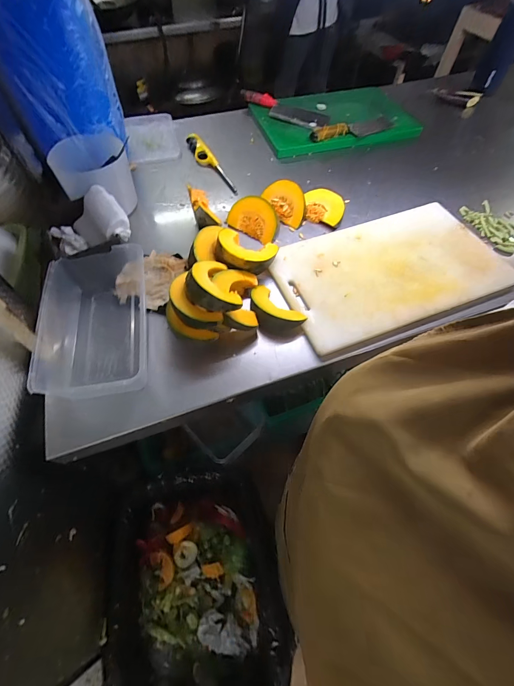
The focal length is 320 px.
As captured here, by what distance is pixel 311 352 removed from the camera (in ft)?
1.810

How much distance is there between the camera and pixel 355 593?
219 mm

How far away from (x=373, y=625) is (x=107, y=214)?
645mm

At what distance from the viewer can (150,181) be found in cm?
80.2

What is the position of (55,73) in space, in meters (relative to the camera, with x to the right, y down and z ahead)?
(-0.388, -0.521, 0.555)

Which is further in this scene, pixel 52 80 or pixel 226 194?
pixel 226 194

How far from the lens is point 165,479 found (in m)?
0.721

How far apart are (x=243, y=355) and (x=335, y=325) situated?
172 millimetres

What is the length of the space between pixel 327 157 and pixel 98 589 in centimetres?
115.8

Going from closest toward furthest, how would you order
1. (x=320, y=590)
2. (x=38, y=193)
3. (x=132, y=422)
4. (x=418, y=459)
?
(x=418, y=459) → (x=320, y=590) → (x=132, y=422) → (x=38, y=193)

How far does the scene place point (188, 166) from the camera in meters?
0.841

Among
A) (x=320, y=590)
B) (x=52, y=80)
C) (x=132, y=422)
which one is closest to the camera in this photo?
(x=320, y=590)

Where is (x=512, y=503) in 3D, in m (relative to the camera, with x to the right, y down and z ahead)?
(0.118, 0.073, 0.159)

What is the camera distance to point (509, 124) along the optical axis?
1135 millimetres

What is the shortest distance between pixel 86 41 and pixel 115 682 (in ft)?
3.784

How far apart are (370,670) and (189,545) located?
656mm

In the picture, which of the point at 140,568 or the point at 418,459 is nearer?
the point at 418,459

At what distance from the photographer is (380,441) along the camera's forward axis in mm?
238

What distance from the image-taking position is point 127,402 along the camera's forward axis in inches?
19.54

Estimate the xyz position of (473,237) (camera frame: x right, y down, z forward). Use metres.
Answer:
(0.472, -0.236, 0.695)

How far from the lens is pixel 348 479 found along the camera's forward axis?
252 millimetres

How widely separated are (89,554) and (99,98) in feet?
3.123

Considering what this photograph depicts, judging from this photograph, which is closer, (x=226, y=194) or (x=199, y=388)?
(x=199, y=388)
